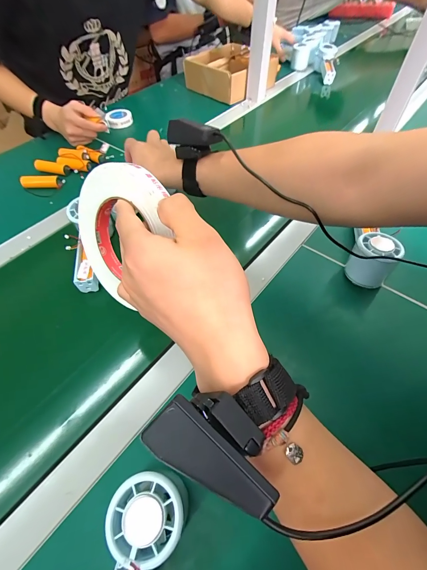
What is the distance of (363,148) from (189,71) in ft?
2.291

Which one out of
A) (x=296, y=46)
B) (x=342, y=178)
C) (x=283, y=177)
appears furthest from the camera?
(x=296, y=46)

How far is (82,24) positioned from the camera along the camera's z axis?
0.615 metres

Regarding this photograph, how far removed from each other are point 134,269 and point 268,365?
101 millimetres

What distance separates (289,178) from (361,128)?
190.5 centimetres

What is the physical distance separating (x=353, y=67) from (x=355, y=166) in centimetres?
146.1

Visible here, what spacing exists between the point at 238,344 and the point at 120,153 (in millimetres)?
613

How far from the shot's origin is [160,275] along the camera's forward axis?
0.167 metres

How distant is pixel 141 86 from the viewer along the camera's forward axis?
4.459 feet

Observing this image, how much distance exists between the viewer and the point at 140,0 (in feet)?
2.462

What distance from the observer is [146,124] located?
2.737 ft

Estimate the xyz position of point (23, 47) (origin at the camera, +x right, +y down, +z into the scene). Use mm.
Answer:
(-423, -528, 619)

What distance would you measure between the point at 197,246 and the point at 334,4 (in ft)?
5.922

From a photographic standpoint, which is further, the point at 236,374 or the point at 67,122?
the point at 67,122

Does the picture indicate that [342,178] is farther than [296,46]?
No

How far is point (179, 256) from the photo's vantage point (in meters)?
0.166

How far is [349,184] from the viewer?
0.874 ft

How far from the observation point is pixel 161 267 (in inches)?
6.55

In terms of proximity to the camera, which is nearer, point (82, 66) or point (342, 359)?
point (342, 359)

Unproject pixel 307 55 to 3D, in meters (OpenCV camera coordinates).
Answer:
(0.298, -0.729, 0.882)

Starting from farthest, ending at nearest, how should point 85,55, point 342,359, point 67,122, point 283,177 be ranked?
point 85,55, point 67,122, point 342,359, point 283,177

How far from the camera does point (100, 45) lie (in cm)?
67.1

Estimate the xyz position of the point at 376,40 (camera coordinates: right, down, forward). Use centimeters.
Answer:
(73.2, -109.3, 124.2)
